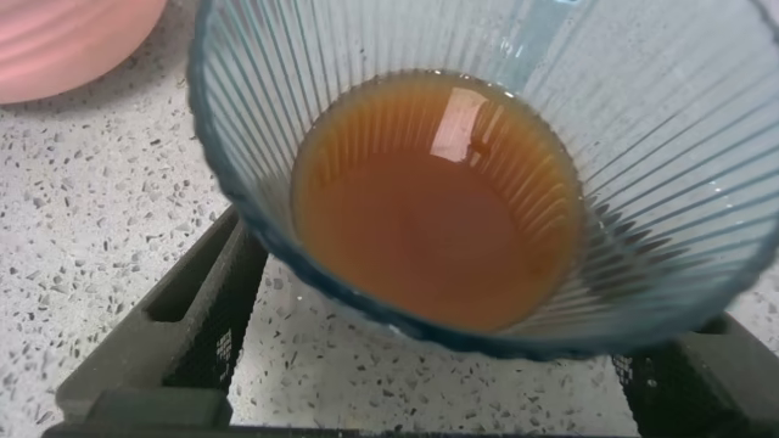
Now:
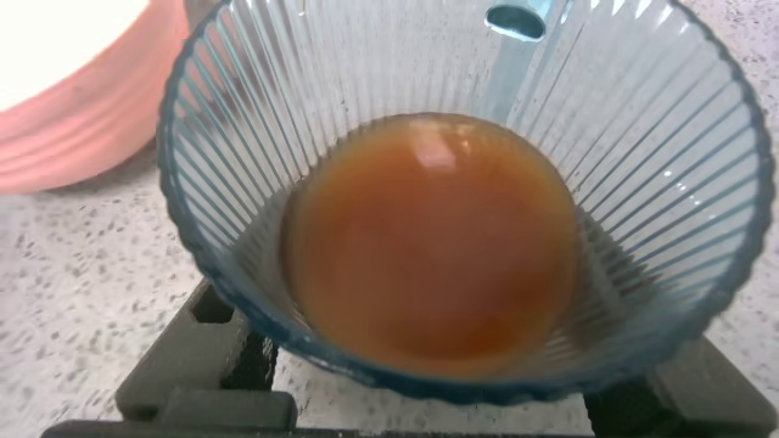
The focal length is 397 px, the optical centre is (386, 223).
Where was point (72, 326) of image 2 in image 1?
[33, 262]
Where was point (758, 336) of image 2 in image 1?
[753, 316]
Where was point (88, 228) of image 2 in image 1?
[51, 154]
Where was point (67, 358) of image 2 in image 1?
[27, 295]
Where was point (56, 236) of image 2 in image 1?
[13, 161]
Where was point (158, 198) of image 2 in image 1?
[136, 127]
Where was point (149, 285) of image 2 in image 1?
[122, 222]
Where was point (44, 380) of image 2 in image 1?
[2, 317]
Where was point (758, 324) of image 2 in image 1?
[753, 305]
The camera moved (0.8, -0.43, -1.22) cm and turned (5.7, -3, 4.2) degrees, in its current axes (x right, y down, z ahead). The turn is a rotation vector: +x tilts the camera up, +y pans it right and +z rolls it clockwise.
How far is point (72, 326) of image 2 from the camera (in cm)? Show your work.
Match in image 1: (33, 262)
Lens distortion: small
Without the rotation = (33, 262) rotated by (-5.7, 3, -4.2) degrees = (68, 324)
Disparity in x = 68 - 72 = -4 px, too small to triangulate
Depth ~ 15.8 cm
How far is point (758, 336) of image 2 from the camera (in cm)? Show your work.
Match in image 1: (753, 316)
Lens distortion: small
Without the rotation = (753, 316) rotated by (-5.7, 3, -4.2) degrees = (812, 334)
Disparity in x = 812 - 758 = 54 px
Pixels from centre = 812 - 386 = 426 px
Depth = (focal length * move right - pixels from centre * move ahead) / disparity = (397 * 0.8 - 426 * (-1.22)) / 54 = (317.6 - (-519.72)) / 54 = 837.32 / 54 = 15.5 cm
